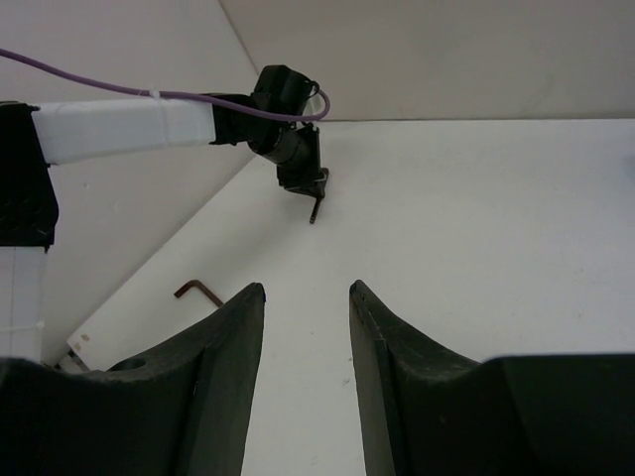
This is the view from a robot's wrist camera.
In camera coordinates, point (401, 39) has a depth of 670 mm.
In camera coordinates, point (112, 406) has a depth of 46 mm.
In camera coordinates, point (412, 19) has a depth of 635 mm.
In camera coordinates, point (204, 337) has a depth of 92 mm.
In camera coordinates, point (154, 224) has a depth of 805 mm.
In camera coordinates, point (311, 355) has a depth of 479 mm.
